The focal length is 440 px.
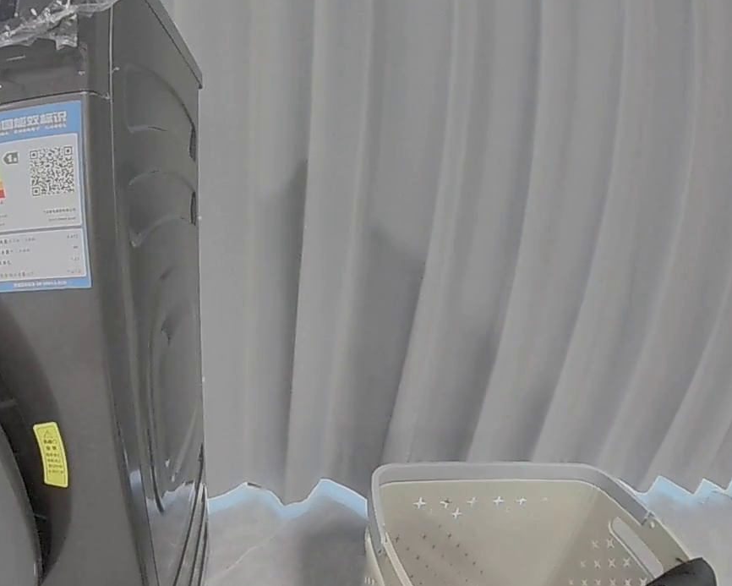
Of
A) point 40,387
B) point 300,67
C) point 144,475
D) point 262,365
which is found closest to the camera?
point 40,387

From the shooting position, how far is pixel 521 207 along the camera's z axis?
34.03 inches

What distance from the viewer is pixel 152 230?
1.147ft

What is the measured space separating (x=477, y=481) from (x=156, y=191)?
0.518 meters

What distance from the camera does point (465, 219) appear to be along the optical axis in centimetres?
91.5

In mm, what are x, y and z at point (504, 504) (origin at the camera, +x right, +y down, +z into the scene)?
(209, 285, 582)

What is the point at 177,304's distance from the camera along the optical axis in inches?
17.63

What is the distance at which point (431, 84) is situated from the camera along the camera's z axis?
80.6 cm

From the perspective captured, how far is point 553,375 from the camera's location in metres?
0.989

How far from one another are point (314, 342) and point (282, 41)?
0.556m

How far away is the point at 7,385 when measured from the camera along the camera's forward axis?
23.1cm

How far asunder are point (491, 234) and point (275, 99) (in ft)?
1.550

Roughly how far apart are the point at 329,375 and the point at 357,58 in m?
0.616

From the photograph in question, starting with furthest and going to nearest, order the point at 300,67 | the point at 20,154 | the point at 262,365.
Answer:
the point at 262,365
the point at 300,67
the point at 20,154

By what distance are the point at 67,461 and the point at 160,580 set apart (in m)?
0.175

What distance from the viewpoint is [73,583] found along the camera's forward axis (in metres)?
0.268

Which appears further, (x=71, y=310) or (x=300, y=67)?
(x=300, y=67)

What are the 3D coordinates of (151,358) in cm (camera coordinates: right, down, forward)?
(-17.7, 4.8, 33.8)

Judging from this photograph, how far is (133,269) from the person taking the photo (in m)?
0.292

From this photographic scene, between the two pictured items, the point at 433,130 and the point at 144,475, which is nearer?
the point at 144,475

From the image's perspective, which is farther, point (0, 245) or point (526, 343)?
point (526, 343)

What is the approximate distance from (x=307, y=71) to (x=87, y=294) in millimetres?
646

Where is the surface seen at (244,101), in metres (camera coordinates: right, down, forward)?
(-0.203, -0.358, 0.792)
